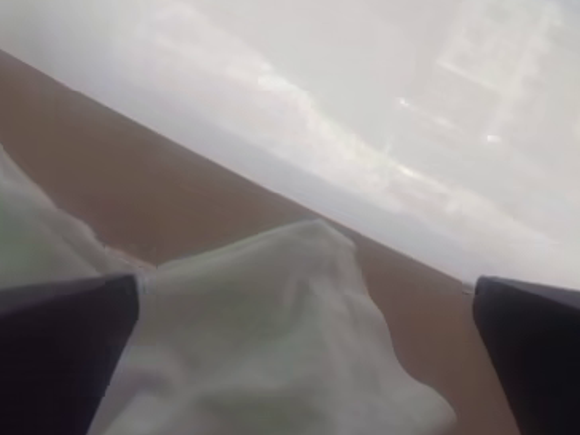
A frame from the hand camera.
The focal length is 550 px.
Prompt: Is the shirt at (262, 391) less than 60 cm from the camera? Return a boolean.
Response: true

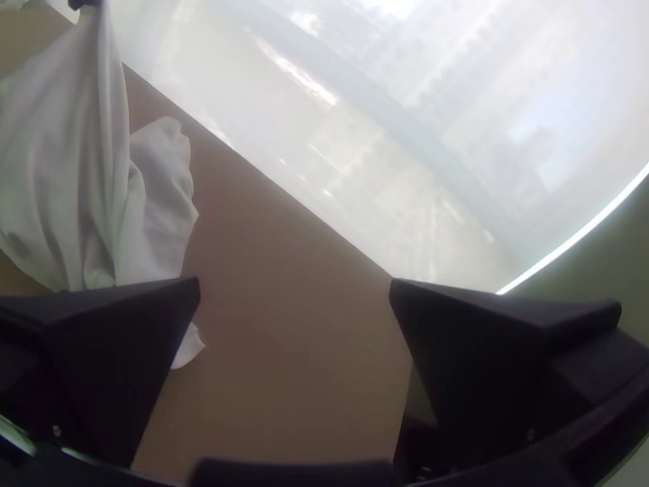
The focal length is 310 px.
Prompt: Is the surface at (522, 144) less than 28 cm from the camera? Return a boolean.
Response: false

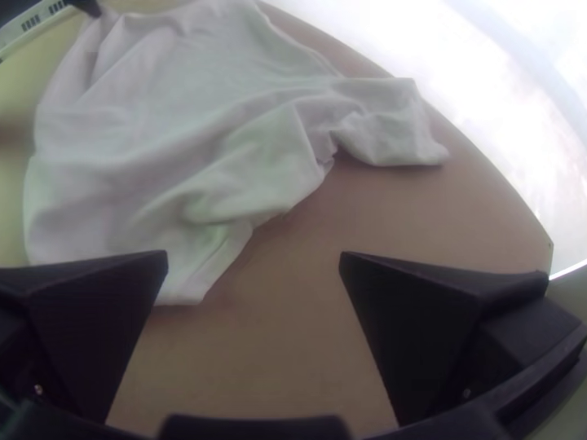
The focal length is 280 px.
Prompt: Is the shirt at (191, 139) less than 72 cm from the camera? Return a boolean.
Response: true

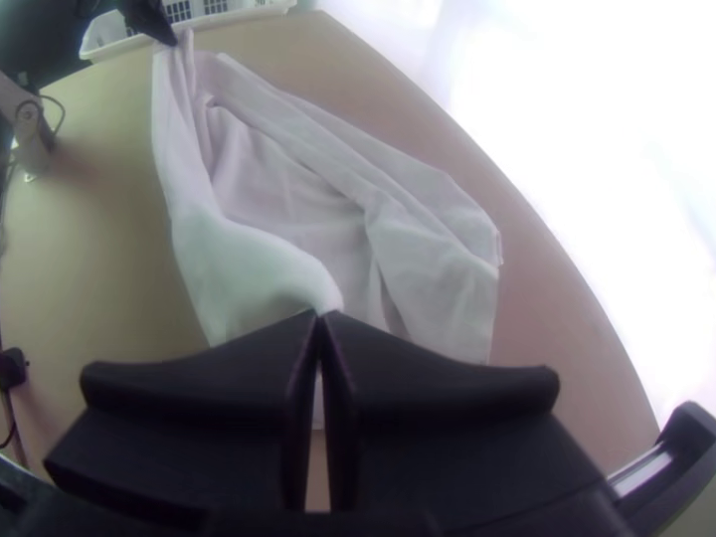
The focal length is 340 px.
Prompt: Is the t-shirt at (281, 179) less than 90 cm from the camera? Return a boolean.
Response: true

